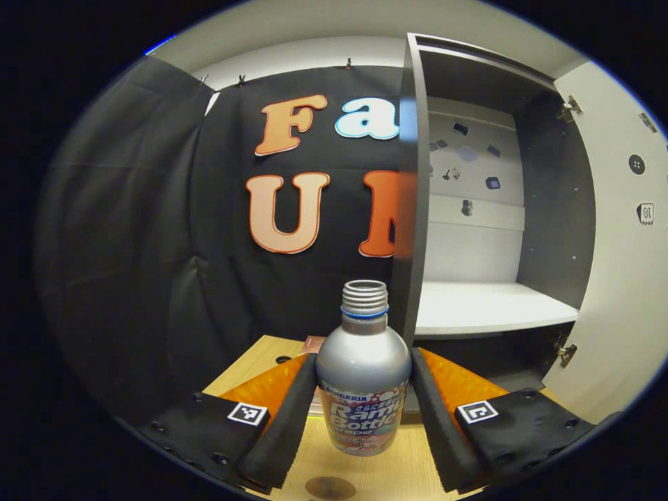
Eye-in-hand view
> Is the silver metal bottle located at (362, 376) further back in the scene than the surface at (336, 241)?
no
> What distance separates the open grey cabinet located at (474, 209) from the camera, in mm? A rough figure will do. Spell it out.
four hundred eighty-four millimetres
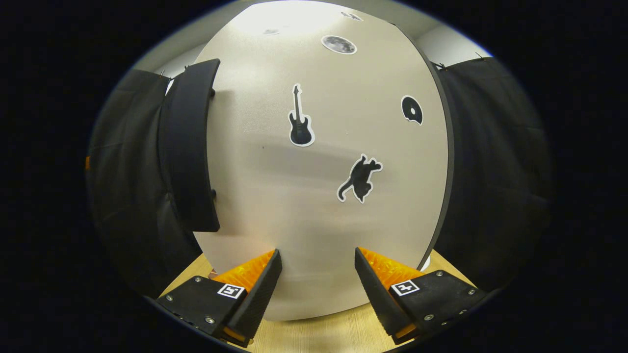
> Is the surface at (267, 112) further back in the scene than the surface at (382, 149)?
no
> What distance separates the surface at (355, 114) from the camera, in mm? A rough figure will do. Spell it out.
one hundred sixteen millimetres
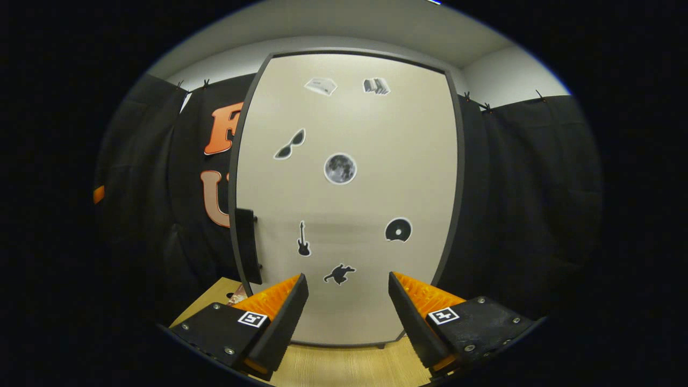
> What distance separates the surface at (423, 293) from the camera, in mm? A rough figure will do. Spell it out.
eighty-five millimetres
